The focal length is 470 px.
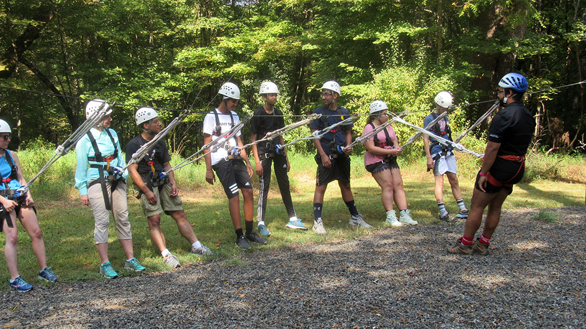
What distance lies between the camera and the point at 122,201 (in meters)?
5.59

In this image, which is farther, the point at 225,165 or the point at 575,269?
the point at 225,165

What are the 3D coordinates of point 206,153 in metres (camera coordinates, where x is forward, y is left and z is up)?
(6.38, 1.19, 0.15)

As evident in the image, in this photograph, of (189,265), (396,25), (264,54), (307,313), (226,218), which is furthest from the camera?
(264,54)

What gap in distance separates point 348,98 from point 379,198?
10.4 meters

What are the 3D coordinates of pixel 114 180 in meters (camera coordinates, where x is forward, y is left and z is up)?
(5.49, 2.12, -0.19)

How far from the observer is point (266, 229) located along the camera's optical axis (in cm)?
732

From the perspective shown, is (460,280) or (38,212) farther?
(38,212)

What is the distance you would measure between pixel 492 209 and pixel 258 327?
10.7 feet

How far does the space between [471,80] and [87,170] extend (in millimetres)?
16647

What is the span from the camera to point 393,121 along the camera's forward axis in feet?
24.0

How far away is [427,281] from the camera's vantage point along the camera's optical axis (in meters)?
4.75

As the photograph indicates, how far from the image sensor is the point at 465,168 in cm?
1456

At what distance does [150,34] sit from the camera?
2376cm

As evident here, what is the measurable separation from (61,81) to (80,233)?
70.9 ft

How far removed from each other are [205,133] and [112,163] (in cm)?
144

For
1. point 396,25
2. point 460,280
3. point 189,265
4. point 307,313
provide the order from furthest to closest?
point 396,25 → point 189,265 → point 460,280 → point 307,313

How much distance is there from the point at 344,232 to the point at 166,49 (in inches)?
797

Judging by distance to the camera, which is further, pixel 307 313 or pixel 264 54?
pixel 264 54

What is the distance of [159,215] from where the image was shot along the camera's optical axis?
5992 millimetres

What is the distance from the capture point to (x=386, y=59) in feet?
67.4

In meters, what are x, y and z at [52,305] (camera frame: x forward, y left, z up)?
(4.48, 2.35, -1.38)

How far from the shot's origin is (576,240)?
623cm
